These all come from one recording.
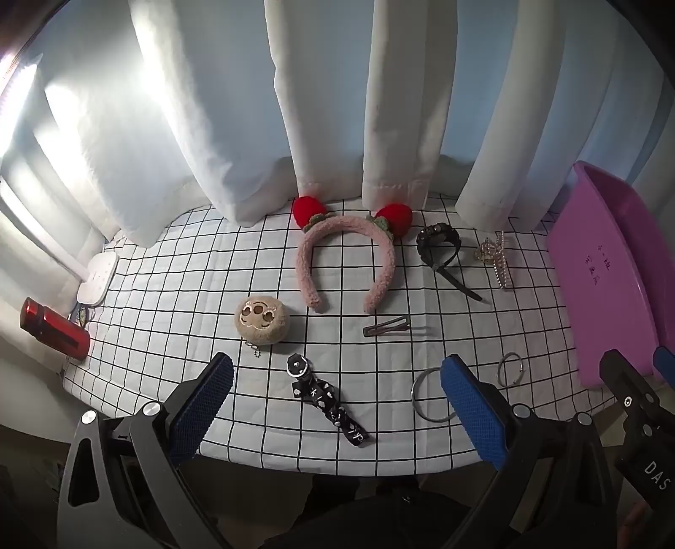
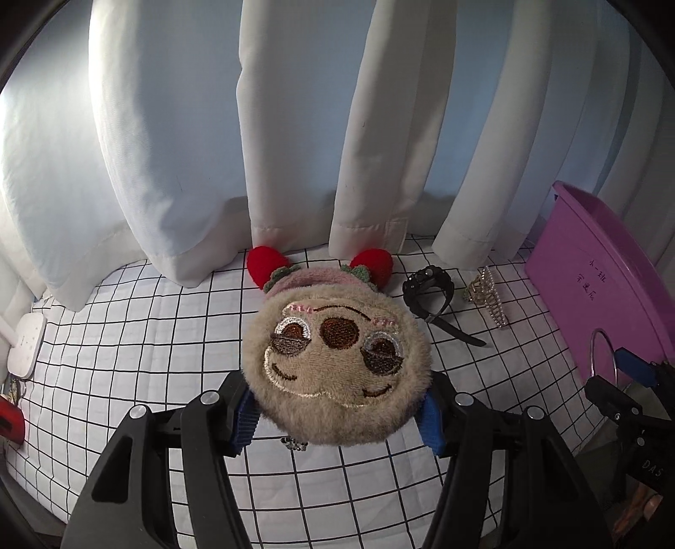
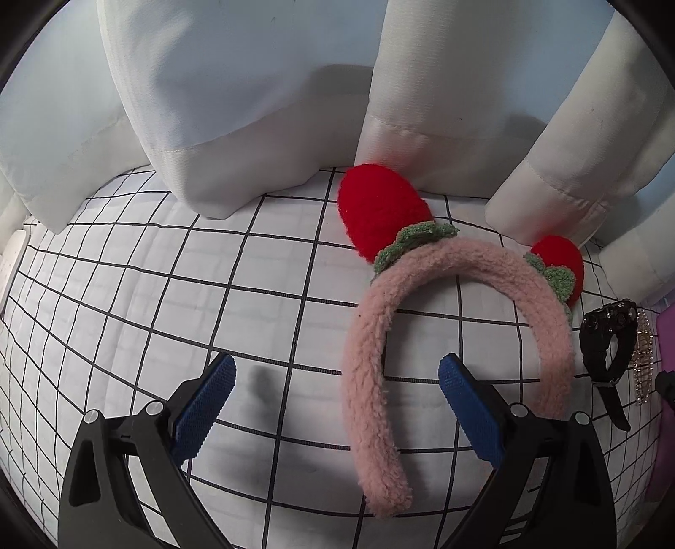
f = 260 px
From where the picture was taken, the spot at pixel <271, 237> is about 6.5 inches away.
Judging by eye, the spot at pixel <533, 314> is 5.1 inches from the camera.
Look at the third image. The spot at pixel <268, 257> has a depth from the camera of 6.2 inches.
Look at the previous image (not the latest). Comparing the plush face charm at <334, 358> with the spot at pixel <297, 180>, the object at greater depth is the spot at pixel <297, 180>.
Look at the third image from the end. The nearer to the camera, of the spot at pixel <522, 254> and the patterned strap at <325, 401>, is the patterned strap at <325, 401>.
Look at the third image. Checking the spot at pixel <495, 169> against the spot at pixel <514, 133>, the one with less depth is the spot at pixel <514, 133>.
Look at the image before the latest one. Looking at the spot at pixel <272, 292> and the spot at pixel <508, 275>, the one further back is the spot at pixel <508, 275>.
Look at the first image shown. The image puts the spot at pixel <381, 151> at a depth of 12.4 inches.
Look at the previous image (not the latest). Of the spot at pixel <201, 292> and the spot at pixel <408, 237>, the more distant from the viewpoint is the spot at pixel <408, 237>.
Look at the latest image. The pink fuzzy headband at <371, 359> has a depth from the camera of 4.2 inches.
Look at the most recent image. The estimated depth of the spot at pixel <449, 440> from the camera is 4.3 inches.
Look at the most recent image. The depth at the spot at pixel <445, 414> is 4.6 inches.
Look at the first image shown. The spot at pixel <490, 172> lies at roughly 11.8 inches from the camera.
